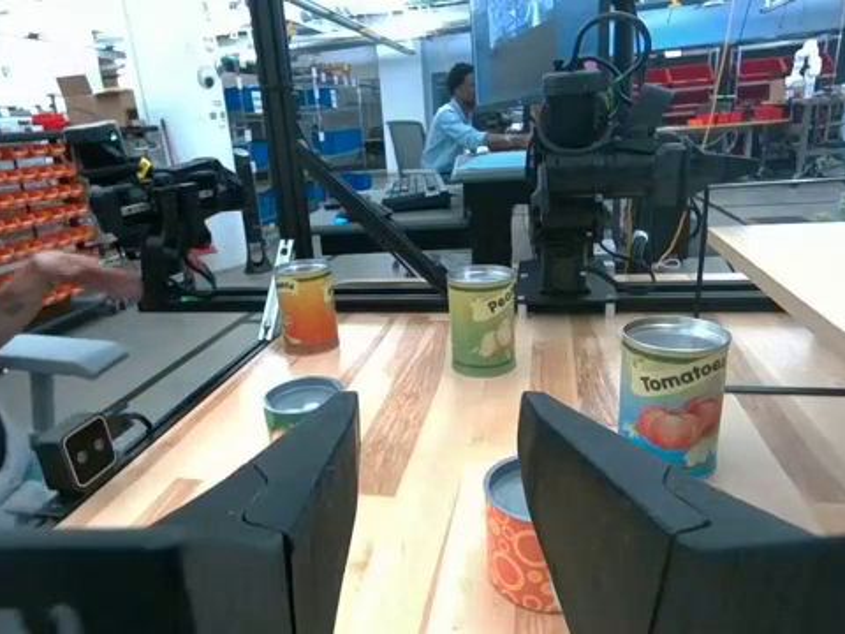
If this picture were rotated 90 degrees clockwise, which of the orange can at pixel (518,569) or the blue-labelled can at pixel (675,346) would be further left? the orange can
Along the camera's left-right direction, which way would the blue-labelled can at pixel (675,346) have to move to get closer to the orange can at pixel (518,569): right or left? left
Suppose the picture were reflected as in a mirror. Where would the gripper sit relative to the blue-labelled can at pixel (675,346), right or left? right
